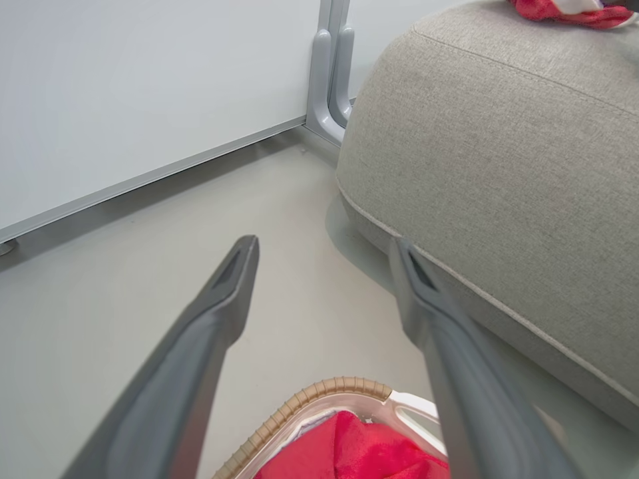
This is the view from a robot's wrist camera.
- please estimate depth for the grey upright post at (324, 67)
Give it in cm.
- About 60.8 cm from the camera.
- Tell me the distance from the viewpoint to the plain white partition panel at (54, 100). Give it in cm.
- About 34.8 cm from the camera.
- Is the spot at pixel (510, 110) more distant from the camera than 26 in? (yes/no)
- no
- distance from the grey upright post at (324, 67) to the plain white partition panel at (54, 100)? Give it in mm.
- I'd say 441 mm.
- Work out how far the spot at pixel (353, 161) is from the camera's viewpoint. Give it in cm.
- About 42.0 cm from the camera.
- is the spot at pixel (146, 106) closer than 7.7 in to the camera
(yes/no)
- no
